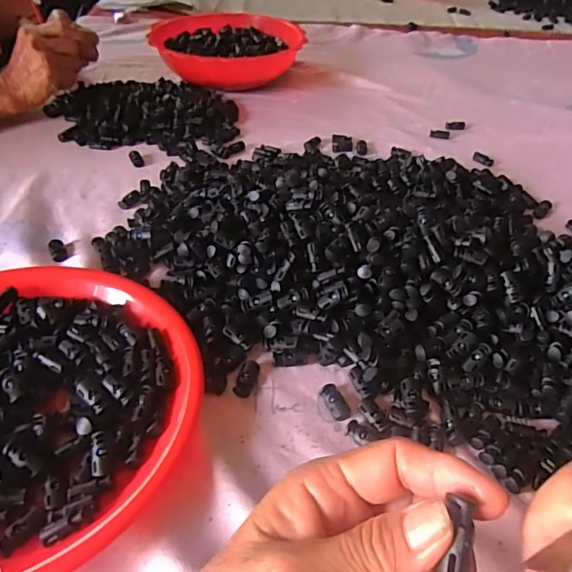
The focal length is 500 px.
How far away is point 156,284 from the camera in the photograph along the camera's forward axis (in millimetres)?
457

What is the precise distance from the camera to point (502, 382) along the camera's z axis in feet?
1.222

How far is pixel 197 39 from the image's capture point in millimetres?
771

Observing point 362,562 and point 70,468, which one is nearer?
point 362,562

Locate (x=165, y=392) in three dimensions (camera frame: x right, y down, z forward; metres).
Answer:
(-0.084, 0.075, 0.355)

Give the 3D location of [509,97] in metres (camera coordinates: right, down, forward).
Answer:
(0.353, -0.298, 0.773)

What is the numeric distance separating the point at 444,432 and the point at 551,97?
66.7cm

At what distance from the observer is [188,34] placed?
0.807 m

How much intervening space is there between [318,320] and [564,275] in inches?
8.70

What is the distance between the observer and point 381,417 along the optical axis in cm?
36.1

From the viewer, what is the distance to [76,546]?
0.896 ft

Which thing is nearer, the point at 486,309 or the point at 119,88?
the point at 486,309

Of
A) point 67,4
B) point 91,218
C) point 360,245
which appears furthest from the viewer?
point 67,4

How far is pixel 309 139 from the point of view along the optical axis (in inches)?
25.71

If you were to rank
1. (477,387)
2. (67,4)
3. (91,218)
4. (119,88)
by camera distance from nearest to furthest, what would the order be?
(477,387), (91,218), (119,88), (67,4)

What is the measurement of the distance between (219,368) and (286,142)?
1.202 ft

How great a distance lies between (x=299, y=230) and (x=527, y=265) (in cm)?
20.0

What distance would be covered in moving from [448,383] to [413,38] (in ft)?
2.618

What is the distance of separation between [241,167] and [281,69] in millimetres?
270

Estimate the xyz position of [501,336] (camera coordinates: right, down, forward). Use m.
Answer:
(0.177, 0.041, 0.405)

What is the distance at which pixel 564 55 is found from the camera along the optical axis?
2.932ft

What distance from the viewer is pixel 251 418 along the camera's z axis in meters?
0.368
